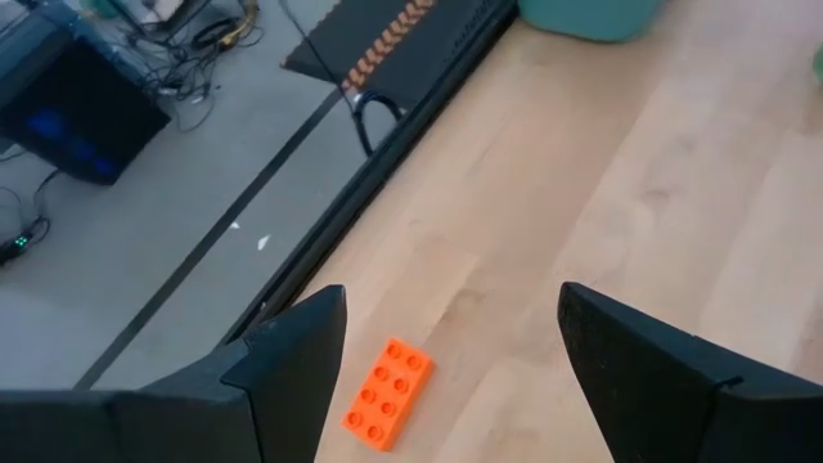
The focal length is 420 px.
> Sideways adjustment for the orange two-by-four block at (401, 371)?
Estimate: 1.9 cm to the left.
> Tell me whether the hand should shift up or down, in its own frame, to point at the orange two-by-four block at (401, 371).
Shift down.
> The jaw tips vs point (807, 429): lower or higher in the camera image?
In the camera image, the jaw tips appear higher than point (807, 429).
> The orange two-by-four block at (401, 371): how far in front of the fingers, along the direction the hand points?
12.4 cm along the approach axis.
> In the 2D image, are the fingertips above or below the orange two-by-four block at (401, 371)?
In the 2D image, the fingertips are above the orange two-by-four block at (401, 371).
